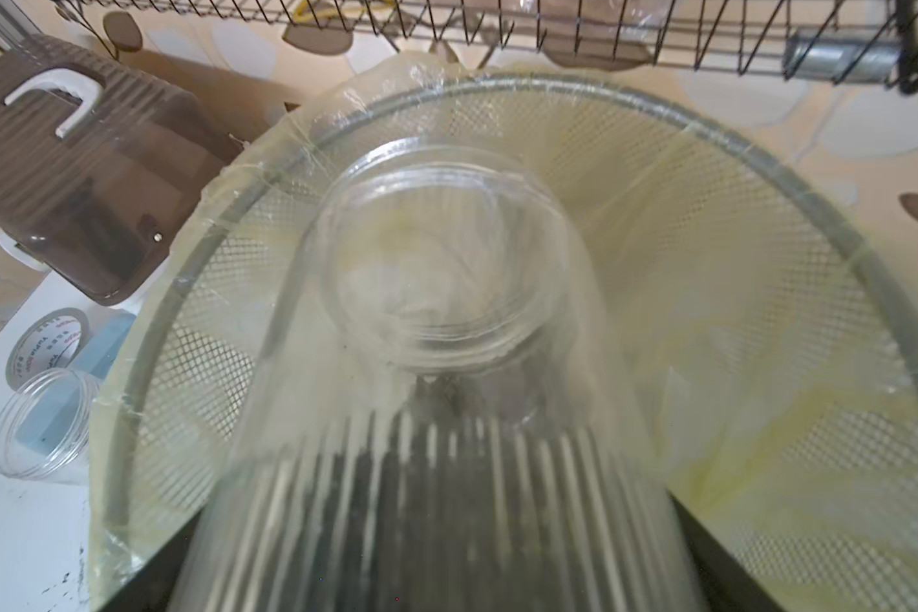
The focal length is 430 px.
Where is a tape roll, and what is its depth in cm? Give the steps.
Position in the image: (52, 341)
Endpoints: (7, 362), (89, 326)
Size in pixels = √((89 − 7)² + (362 − 326)²) = 90 px
Actual size ≈ 10.2 cm
Distance from the camera = focal length × actual size / size in pixels = 430 × 10.2 / 90 = 48.7 cm
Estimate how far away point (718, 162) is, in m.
0.171
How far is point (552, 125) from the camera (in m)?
0.208
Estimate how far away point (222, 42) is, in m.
0.454
